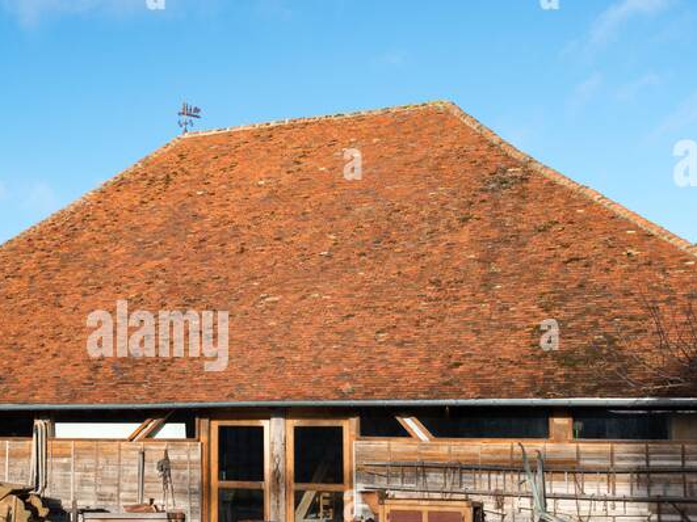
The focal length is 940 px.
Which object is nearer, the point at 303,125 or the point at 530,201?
the point at 530,201

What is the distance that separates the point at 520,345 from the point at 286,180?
8.70 meters

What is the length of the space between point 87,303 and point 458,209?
8407 millimetres

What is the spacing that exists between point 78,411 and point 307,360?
4954 mm

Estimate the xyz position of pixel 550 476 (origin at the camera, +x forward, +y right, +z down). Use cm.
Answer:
(1651, 336, 368)

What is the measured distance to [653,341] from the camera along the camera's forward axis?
55.1 ft

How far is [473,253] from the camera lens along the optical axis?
20.0m

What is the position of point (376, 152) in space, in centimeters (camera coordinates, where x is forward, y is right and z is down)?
(2405, 56, -258)

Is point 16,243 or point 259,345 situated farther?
point 16,243

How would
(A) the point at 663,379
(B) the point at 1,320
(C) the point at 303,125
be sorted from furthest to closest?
(C) the point at 303,125 → (B) the point at 1,320 → (A) the point at 663,379

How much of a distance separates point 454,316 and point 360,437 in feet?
9.52

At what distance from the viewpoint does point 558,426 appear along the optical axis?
16601 millimetres

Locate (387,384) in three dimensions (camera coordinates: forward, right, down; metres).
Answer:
(16.88, 0.67, 2.19)

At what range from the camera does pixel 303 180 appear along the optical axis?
23.7 meters

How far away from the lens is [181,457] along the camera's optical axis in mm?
18152

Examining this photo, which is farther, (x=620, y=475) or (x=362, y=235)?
(x=362, y=235)

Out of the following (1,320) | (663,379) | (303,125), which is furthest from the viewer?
(303,125)

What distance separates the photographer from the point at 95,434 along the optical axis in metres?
18.6

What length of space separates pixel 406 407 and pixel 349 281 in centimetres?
389

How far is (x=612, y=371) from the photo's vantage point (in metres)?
16.3

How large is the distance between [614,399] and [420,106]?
1129 centimetres

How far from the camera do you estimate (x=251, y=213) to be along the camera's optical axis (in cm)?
2294

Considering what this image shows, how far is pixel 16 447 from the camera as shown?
18.8m
